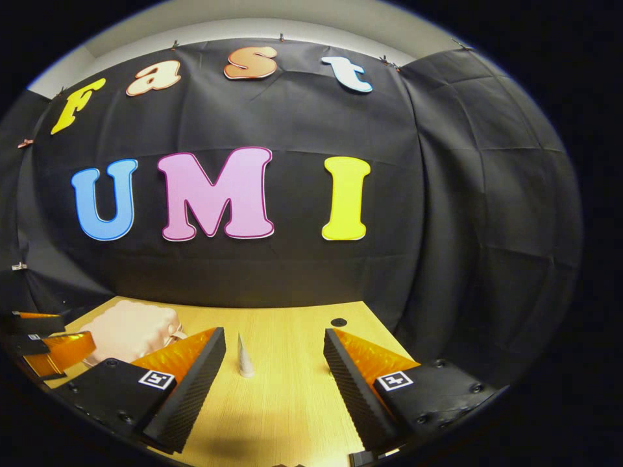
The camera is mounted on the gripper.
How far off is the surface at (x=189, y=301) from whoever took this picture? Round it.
About 0.66 m from the camera.
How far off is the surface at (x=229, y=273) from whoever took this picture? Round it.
About 0.65 m from the camera.
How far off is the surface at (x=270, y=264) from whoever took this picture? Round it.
About 0.67 m from the camera.
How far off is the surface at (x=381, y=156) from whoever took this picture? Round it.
About 0.69 m from the camera.
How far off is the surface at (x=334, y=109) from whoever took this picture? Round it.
About 0.62 m from the camera.
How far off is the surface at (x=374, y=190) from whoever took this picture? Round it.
About 0.71 m from the camera.
